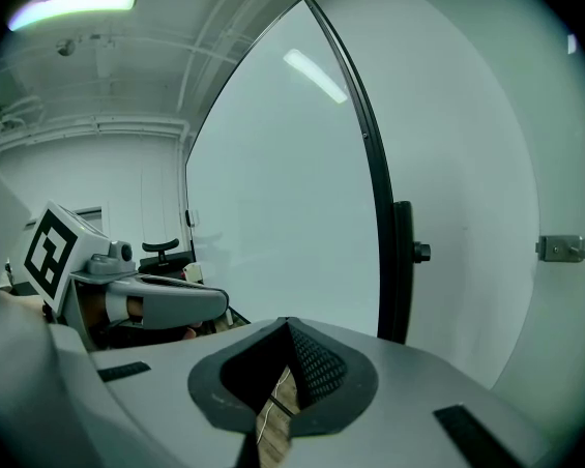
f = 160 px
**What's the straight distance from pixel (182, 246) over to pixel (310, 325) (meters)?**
2.684 m.

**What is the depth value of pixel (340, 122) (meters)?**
0.189 m.

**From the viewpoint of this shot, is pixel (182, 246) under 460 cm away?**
Yes.

